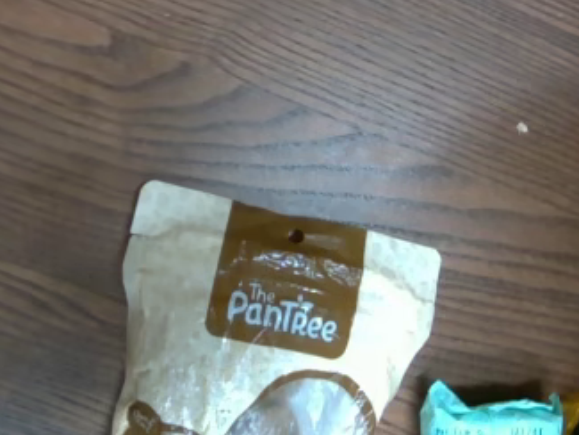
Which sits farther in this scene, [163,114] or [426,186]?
[426,186]

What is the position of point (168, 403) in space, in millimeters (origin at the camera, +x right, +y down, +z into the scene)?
(-55, 85, 260)

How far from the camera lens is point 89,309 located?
28.3cm

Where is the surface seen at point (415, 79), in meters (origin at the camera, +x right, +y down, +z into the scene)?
(0.066, -0.072, 0.307)

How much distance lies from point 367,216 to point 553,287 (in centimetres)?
11.4

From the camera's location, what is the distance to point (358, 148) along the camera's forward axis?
303 millimetres

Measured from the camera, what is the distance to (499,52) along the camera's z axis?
31.4 centimetres

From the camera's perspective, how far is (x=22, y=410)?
28.0cm

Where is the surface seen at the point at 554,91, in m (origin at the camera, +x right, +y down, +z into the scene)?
(0.144, -0.068, 0.321)

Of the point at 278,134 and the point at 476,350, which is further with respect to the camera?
the point at 476,350

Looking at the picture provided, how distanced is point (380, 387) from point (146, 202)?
148 mm

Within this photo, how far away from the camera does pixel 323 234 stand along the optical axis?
0.287 metres

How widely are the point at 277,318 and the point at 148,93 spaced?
0.126 metres

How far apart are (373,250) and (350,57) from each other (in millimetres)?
99

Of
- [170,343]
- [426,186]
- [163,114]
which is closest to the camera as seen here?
[170,343]

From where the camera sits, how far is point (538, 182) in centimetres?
32.1

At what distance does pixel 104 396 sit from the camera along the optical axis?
0.286 meters

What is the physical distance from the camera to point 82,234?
0.920ft

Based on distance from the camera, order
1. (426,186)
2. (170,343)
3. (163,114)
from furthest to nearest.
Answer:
(426,186) > (163,114) > (170,343)

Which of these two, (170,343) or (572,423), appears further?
(572,423)

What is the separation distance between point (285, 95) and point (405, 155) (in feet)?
0.230

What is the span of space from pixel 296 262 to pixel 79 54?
145 mm

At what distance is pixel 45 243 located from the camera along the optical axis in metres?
0.278
